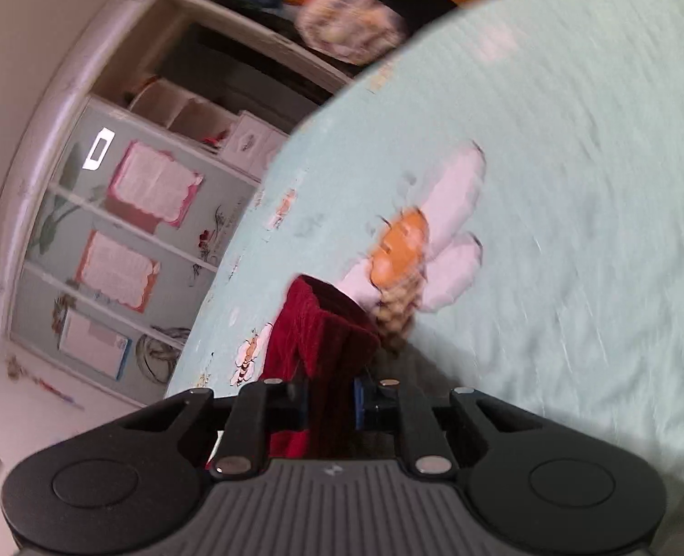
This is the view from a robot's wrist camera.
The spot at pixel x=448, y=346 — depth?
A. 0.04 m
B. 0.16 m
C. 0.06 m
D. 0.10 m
B
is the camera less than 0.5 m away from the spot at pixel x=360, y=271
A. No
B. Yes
B
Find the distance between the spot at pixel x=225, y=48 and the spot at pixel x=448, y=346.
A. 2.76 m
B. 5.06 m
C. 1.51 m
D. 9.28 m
B
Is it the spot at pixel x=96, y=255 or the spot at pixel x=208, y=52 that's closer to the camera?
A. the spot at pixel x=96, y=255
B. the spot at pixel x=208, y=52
A
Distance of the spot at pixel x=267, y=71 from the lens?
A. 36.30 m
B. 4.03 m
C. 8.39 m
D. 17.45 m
B
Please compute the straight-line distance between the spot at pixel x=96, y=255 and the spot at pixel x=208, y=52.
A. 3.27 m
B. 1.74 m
A
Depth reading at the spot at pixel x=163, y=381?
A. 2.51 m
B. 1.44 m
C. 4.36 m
A
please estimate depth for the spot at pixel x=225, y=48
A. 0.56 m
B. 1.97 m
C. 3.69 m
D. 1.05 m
C
